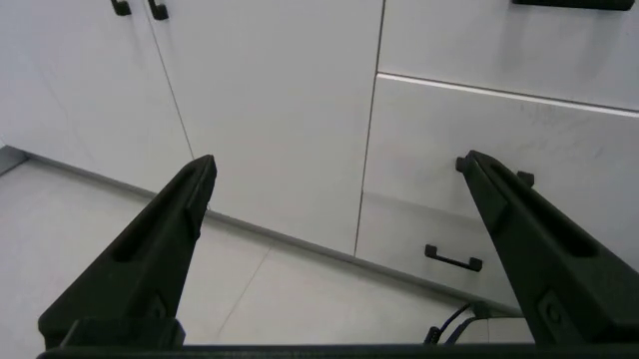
What is the depth value of the surface at (39, 84)? Answer in a sentence.
Answer: I'd say 0.74 metres.
What is the depth value of the surface at (390, 202)? Answer in a sentence.
Answer: I'd say 0.57 metres.
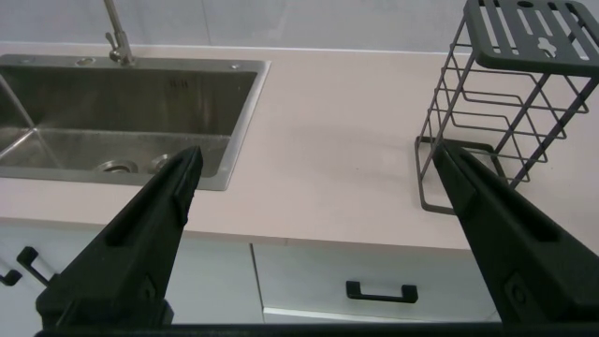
What is the depth value of the surface at (158, 203)? Answer in a sentence.
Answer: I'd say 0.09 metres.
What is the depth value of the surface at (83, 131)? Answer in a sentence.
Answer: I'd say 0.77 metres.
